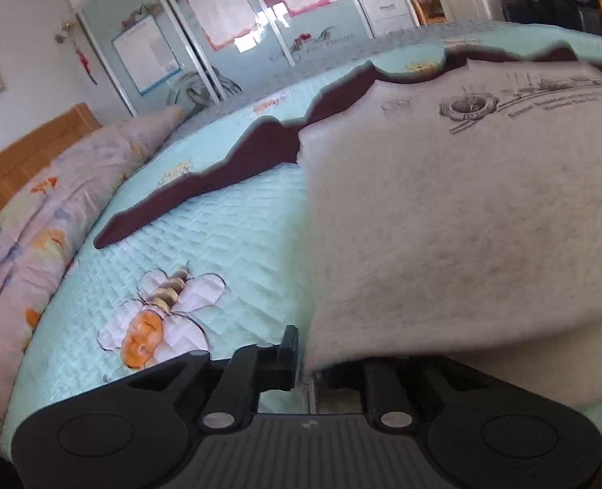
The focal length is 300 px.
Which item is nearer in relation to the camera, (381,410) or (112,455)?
(112,455)

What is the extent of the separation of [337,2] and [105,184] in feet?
7.18

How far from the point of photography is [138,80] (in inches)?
81.60

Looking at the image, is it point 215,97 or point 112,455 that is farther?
point 215,97

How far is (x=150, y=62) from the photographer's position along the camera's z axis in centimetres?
199.8

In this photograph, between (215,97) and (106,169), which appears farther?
(215,97)

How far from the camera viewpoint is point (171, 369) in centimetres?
8.5

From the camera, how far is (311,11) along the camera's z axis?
184.6cm

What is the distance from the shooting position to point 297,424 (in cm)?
6.0

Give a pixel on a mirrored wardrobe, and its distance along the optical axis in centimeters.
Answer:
(244, 33), 194.0 centimeters

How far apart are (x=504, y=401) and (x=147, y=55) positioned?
2866 millimetres

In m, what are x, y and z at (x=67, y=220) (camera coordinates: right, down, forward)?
(-0.588, -0.069, 0.590)

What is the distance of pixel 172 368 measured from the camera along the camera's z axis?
0.09m

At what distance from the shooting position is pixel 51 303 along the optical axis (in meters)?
0.43

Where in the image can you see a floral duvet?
[41,223]

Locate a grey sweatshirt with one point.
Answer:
(467, 207)

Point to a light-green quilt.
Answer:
(223, 240)

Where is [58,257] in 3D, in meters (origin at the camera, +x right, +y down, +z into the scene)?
(-0.529, 0.020, 0.499)

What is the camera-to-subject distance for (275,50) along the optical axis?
6.690ft

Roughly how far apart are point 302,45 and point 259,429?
2.54m

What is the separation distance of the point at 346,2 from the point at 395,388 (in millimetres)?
2633
